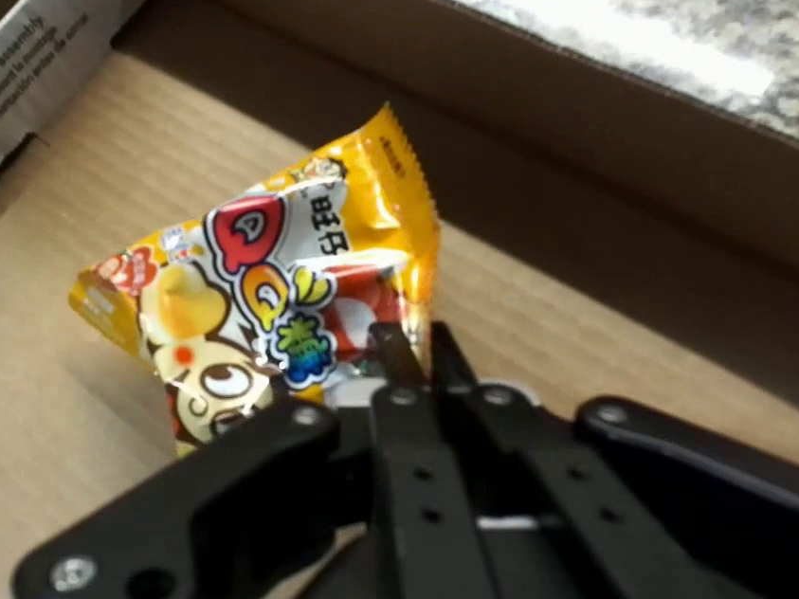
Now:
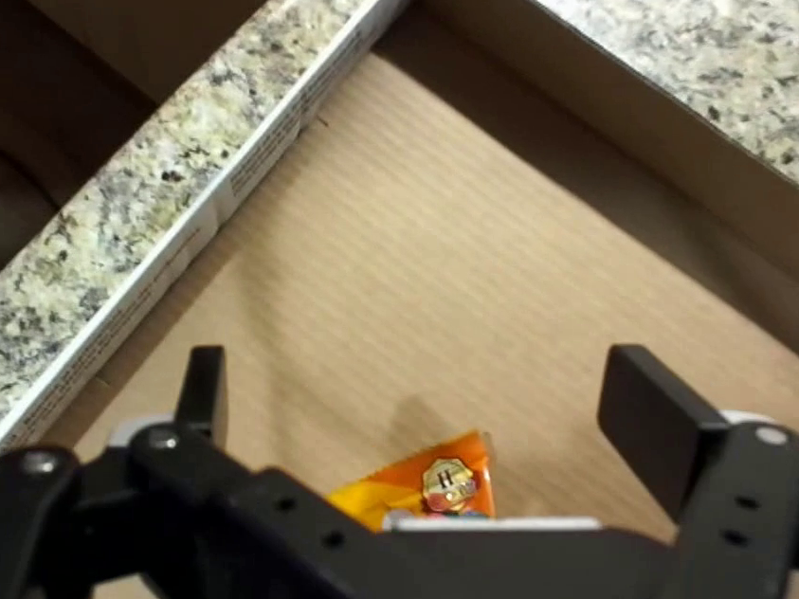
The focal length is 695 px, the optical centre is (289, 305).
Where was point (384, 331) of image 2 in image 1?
[83, 401]
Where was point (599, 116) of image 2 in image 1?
[389, 54]
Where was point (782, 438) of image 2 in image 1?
on the gripper
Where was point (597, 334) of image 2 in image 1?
hidden
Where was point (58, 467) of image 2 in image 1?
on the gripper
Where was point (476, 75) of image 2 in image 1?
[235, 45]
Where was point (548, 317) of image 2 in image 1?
hidden
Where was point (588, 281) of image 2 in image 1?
hidden
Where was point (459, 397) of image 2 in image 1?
hidden
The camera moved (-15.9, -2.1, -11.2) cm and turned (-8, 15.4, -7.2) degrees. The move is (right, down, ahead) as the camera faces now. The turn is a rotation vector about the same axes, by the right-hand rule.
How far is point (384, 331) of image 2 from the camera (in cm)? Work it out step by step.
In image 1: (83, 401)
Lens distortion: small
With the camera's turn undone = (83, 401) rotated by (8, -15.4, 7.2) degrees = (-147, 267)
Parallax in x = -147 - 384 = -531 px
Pixels from centre = -147 - 289 = -436 px
Depth = (focal length × move right - pixels from centre × move ahead) / parallax = (695 × (-15.9) - (-436) × (-11.2)) / (-531) = (-11050.5 - 4883.2) / (-531) = -15933.7 / (-531) = 30.0 cm
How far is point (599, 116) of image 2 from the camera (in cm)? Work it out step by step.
In image 1: (389, 54)
Lens distortion: small
With the camera's turn undone = (389, 54) rotated by (8, -15.4, 7.2) degrees = (240, -56)
Parallax in x = 240 - 599 = -359 px
Pixels from centre = 240 - 289 = -49 px
Depth = (focal length × move right - pixels from centre × move ahead) / parallax = (695 × (-15.9) - (-49) × (-11.2)) / (-359) = (-11050.5 - 548.8) / (-359) = -11599.3 / (-359) = 32.3 cm
